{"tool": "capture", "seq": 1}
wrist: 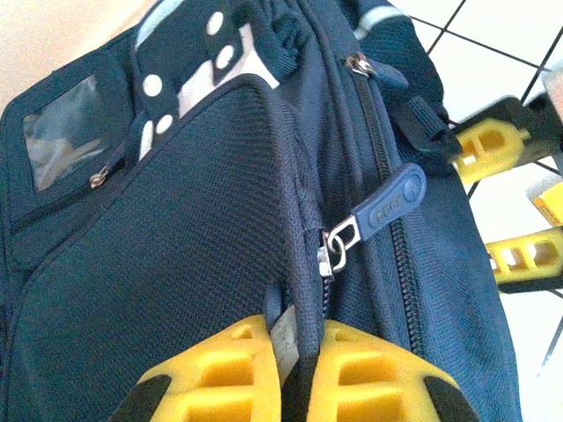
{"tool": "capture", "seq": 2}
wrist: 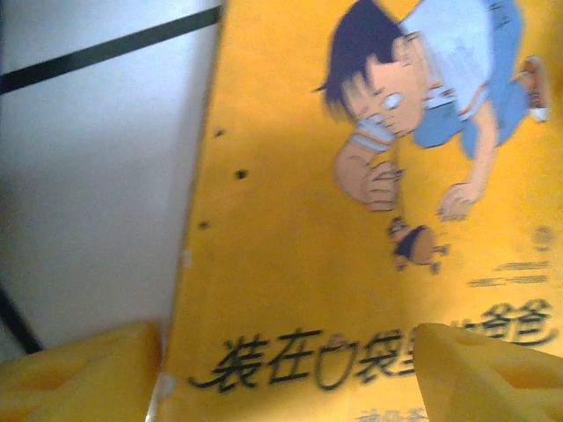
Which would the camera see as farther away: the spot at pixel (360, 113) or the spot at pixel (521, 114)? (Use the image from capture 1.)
the spot at pixel (521, 114)
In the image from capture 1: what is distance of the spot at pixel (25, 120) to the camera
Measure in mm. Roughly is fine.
285mm
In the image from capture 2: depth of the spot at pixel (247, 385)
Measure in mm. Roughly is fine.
92mm
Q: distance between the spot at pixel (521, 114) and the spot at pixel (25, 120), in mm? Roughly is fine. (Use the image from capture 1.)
347mm
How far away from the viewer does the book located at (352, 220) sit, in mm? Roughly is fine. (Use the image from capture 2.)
97mm
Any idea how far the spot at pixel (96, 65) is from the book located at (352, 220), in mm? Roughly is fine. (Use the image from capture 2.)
76mm
